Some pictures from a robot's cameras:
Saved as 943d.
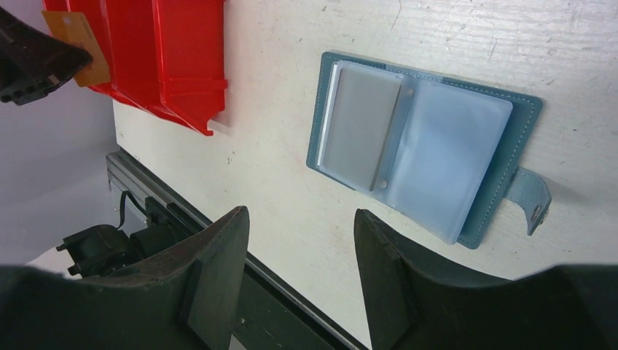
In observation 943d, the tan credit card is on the left.
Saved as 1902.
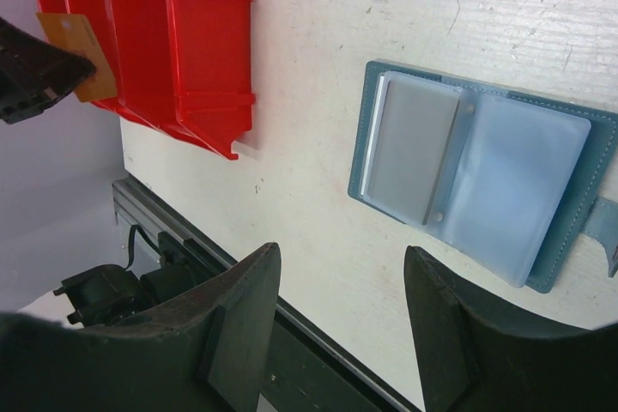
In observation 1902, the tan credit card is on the left.
